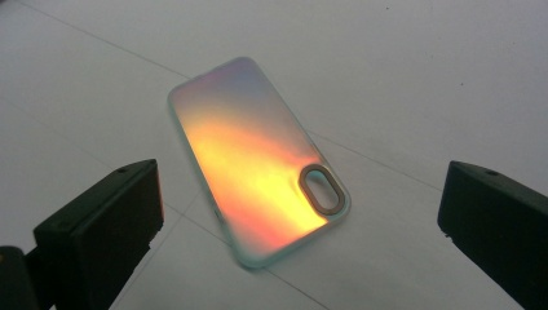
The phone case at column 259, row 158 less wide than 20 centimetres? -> yes
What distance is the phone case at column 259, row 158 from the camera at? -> 19 centimetres
